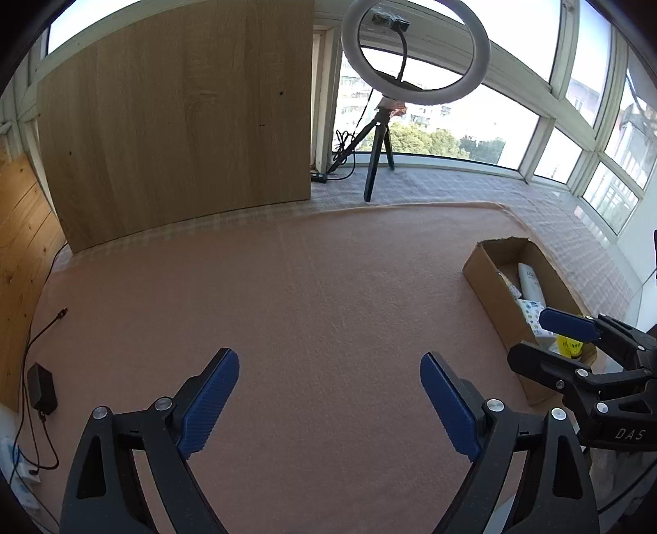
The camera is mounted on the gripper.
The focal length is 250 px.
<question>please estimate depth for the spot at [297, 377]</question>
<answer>258 mm</answer>
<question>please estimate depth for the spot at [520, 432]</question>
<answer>52 mm</answer>
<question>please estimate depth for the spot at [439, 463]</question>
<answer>199 mm</answer>
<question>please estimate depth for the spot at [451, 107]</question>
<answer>547 mm</answer>
